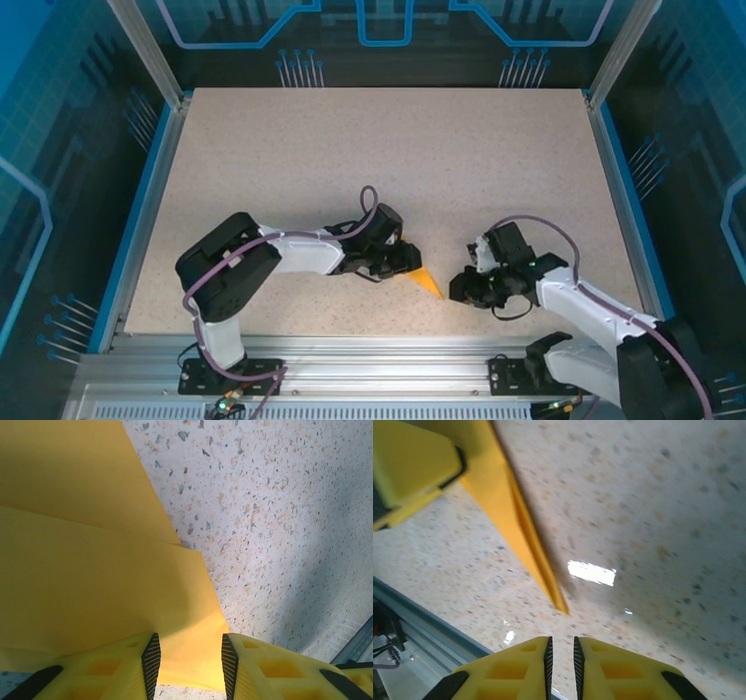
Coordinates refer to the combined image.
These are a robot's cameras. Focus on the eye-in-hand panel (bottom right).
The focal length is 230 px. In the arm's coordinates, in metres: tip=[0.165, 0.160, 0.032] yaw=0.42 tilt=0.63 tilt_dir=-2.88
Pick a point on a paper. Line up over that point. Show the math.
Paper: pixel (513, 519)
Where the gripper would land: (596, 615)
Gap right in the image: about -0.048 m
Gap up in the image: about 0.044 m
Image right, in the arm's axes = (cos(yaw), sin(yaw)) = (cos(0.42), sin(0.42)) = (0.913, 0.408)
Image up, in the arm's axes = (-sin(yaw), cos(yaw)) = (-0.408, 0.913)
Move = gap right * image right + gap up * image up = -0.048 * (0.913, 0.408) + 0.044 * (-0.408, 0.913) = (-0.062, 0.021) m
Goal = tip + move = (0.165, 0.160) + (-0.062, 0.021) = (0.103, 0.181) m
Length of the move = sqrt((-0.062)^2 + 0.021^2) = 0.065 m
Lined up to begin with (within 0.02 m)? 0.065 >= 0.02, so no
